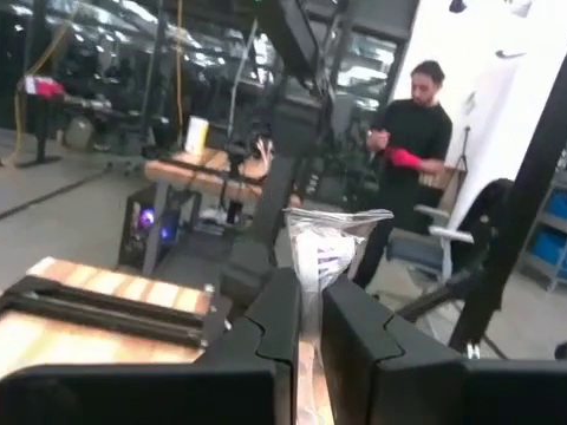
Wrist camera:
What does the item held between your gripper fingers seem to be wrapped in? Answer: Clear plastic
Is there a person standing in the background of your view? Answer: Yes, a person in dark clothes is standing in the background.
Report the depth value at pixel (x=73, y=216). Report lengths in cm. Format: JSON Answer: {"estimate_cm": 293.8}
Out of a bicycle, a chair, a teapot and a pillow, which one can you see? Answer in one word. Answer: Chair
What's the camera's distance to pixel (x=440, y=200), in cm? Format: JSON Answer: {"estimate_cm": 512.1}
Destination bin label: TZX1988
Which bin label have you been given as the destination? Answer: The destination bin label is TZX1988.
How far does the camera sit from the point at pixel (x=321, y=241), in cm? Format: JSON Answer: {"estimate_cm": 10.5}
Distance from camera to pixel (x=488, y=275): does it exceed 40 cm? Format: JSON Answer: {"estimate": true}
